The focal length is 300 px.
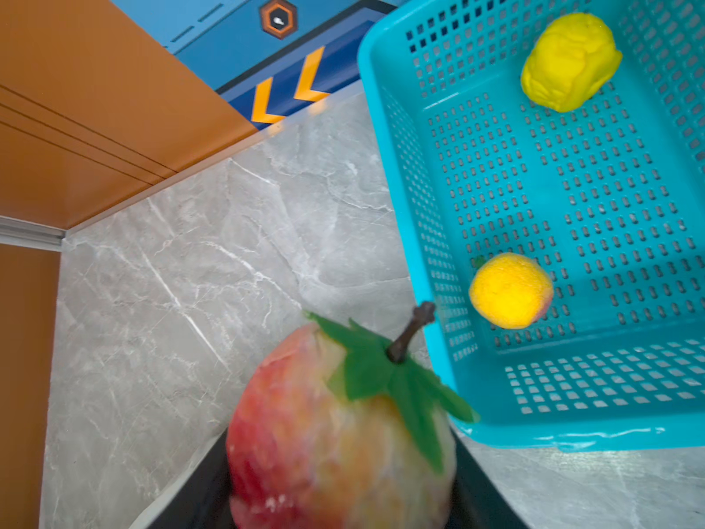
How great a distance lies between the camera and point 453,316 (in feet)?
0.857

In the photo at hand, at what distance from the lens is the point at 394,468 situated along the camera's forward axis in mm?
62

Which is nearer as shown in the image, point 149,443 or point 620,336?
point 620,336

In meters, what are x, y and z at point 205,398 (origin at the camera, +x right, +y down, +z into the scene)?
(-0.220, 0.185, 0.433)

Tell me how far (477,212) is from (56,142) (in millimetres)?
629

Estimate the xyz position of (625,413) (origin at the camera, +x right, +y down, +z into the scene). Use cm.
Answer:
(16.3, 8.3, 18.6)

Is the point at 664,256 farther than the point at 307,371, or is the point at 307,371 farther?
the point at 664,256

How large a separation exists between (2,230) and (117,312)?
14.02 inches

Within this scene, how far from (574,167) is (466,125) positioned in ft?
0.374

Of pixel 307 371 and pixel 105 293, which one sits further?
pixel 105 293

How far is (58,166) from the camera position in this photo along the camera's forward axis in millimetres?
494

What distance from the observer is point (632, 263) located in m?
0.271

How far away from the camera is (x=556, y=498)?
10.69 inches

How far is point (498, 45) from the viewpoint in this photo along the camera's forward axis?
311 millimetres

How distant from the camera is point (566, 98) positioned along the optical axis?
0.279 m

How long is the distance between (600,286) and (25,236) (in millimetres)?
1033

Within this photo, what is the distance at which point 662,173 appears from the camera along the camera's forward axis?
0.893ft
